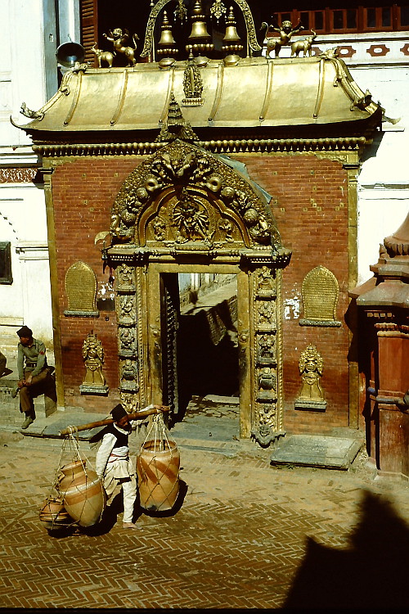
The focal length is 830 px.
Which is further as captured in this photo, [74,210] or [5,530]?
[74,210]

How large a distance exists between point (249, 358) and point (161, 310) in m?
1.92

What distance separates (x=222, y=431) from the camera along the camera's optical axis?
634 inches

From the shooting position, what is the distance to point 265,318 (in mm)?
15000

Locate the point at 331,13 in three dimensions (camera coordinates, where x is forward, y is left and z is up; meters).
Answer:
(17.58, -2.69, 6.20)

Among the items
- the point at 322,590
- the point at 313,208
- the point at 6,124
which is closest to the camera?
the point at 322,590

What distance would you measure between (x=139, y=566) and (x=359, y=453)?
503 centimetres

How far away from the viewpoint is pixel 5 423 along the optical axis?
55.2ft

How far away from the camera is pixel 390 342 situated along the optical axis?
44.1ft

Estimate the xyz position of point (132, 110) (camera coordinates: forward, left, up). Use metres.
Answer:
(15.56, 1.35, 3.68)

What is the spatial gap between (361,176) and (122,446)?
6601 millimetres

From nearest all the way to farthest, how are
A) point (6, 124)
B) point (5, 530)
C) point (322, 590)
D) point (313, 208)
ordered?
point (322, 590) → point (5, 530) → point (313, 208) → point (6, 124)

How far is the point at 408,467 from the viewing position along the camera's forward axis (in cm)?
1344

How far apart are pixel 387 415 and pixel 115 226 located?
5.95 meters

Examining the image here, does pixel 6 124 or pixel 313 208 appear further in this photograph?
pixel 6 124

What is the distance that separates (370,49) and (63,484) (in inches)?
428

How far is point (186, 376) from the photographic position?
19922mm

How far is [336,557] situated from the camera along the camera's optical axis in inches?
440

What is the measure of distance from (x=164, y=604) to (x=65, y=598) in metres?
1.24

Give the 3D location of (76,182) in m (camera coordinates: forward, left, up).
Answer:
(15.90, 2.45, 2.38)

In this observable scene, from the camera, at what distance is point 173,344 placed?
16.6 meters

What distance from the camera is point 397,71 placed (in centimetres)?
1669

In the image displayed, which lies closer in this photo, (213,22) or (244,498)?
(244,498)
